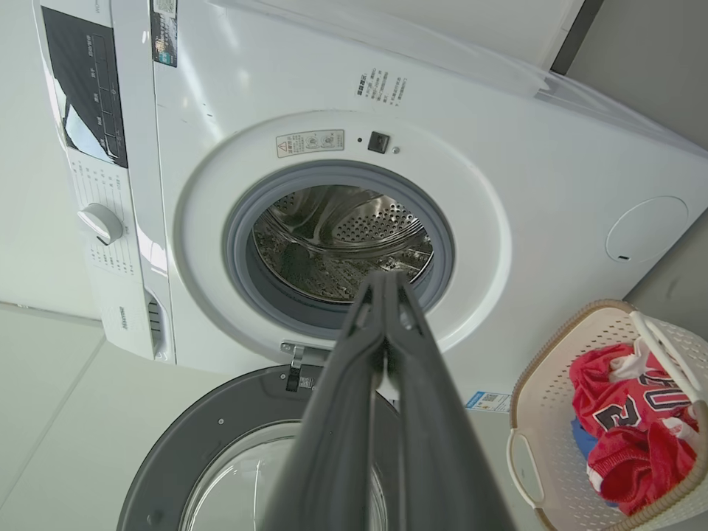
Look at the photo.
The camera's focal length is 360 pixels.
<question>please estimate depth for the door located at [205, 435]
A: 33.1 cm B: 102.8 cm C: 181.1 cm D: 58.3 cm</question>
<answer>D</answer>
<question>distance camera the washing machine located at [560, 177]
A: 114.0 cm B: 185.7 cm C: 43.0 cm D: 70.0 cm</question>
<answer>C</answer>
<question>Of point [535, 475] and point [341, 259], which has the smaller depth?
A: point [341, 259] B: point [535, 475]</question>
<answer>B</answer>
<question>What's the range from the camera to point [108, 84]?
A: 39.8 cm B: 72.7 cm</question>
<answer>A</answer>
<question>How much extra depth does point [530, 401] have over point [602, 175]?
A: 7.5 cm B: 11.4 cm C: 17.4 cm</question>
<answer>C</answer>
